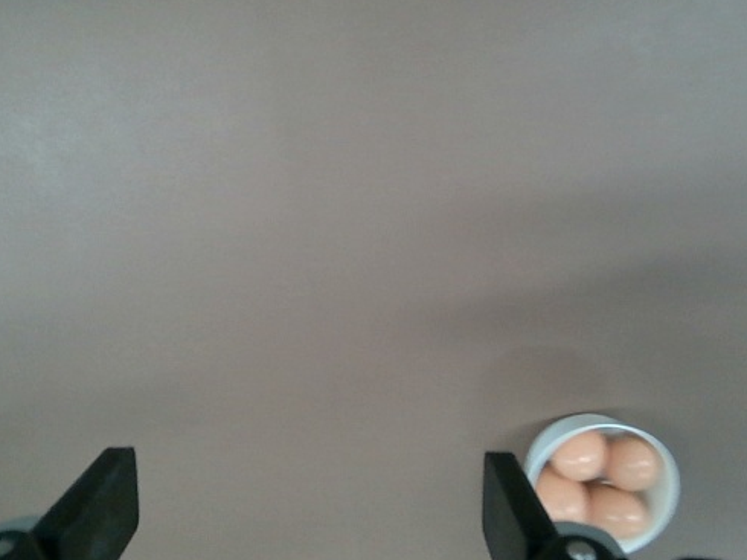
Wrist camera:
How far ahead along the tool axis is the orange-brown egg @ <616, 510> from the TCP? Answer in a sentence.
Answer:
Ignoring sideways offset, the orange-brown egg @ <616, 510> is ahead of the fingertips along the approach axis by 0.281 metres.
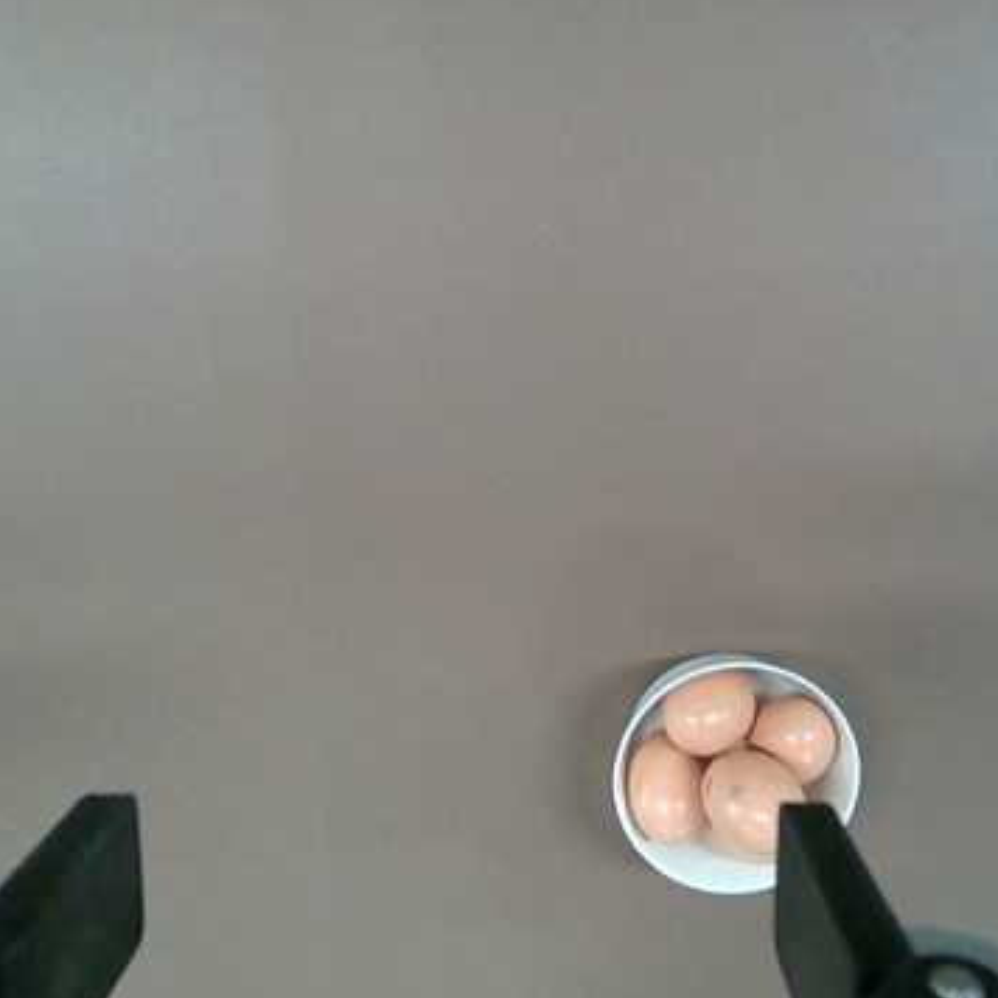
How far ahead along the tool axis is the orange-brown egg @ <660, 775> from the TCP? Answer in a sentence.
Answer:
Ignoring sideways offset, the orange-brown egg @ <660, 775> is ahead of the fingertips along the approach axis by 0.338 metres.
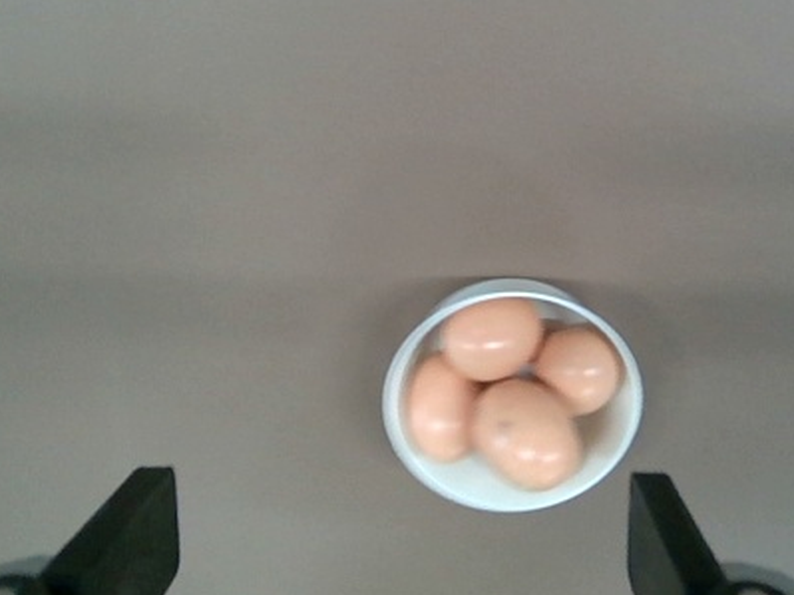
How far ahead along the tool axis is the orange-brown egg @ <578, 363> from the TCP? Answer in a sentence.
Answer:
Ignoring sideways offset, the orange-brown egg @ <578, 363> is ahead of the fingertips along the approach axis by 0.188 metres.
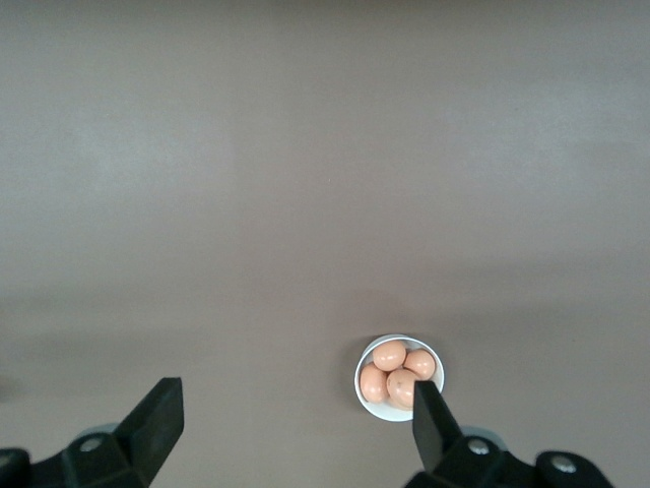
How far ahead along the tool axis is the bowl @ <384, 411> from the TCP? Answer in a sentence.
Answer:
Ignoring sideways offset, the bowl @ <384, 411> is ahead of the fingertips along the approach axis by 0.337 metres.
